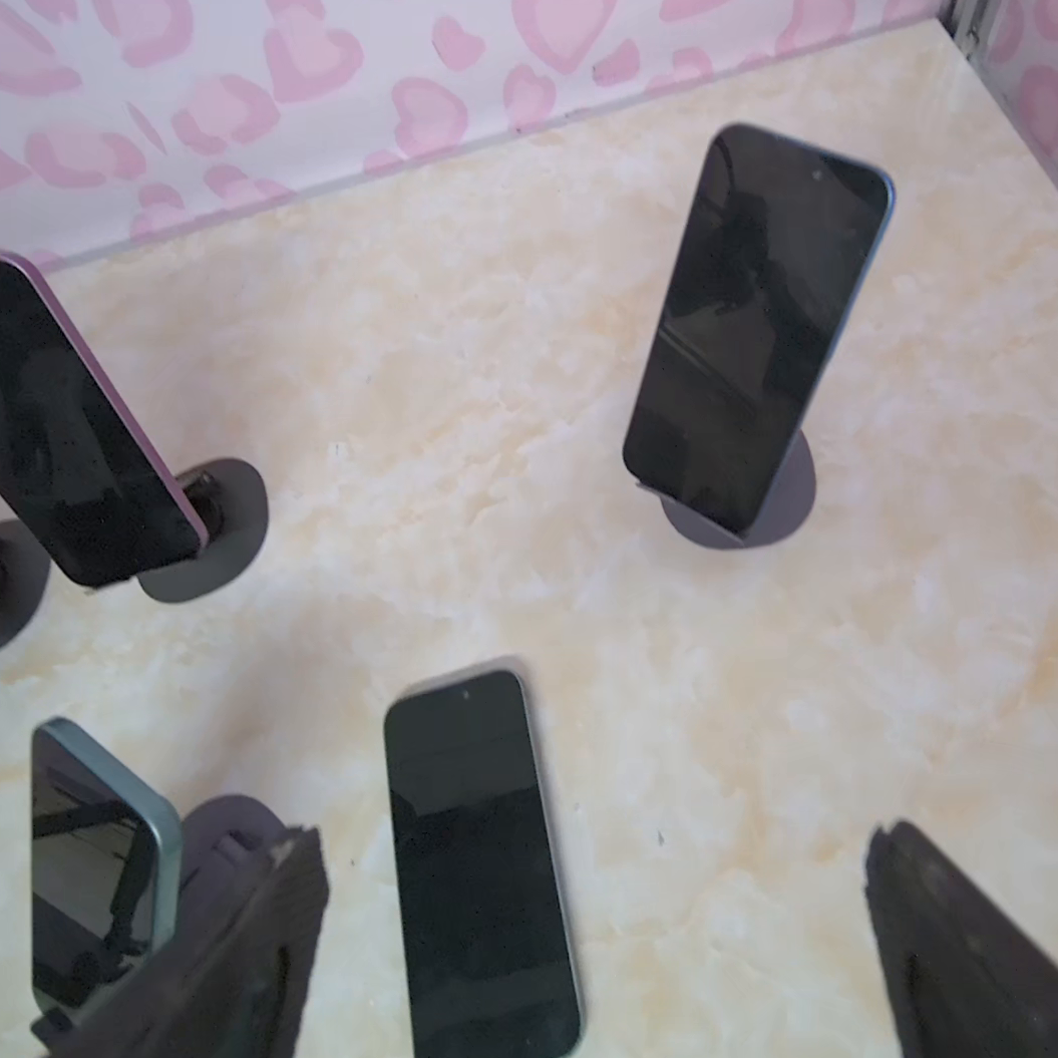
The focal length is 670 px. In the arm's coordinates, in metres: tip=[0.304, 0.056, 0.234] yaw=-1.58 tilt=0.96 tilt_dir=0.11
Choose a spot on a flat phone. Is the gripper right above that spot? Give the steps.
Flat phone: pixel (475, 866)
Going straight down, the gripper lands at: (669, 858)
Gap right in the image: about -0.084 m
Gap up in the image: about -0.003 m
Image right, in the arm's axes = (cos(yaw), sin(yaw)) = (cos(-1.58), sin(-1.58)) = (-0.009, -1.000)
Image up, in the arm's axes = (-sin(yaw), cos(yaw)) = (1.000, -0.009)
Move = gap right * image right + gap up * image up = -0.084 * (-0.009, -1.000) + (-0.003) * (1.000, -0.009) = (-0.002, 0.084) m
Target = tip + move = (0.304, 0.056) + (-0.002, 0.084) = (0.302, 0.140) m
Distance to move = sqrt((-0.002)^2 + 0.084^2) = 0.084 m
Lined up (within 0.02 m)? 0.084 >= 0.02, so no
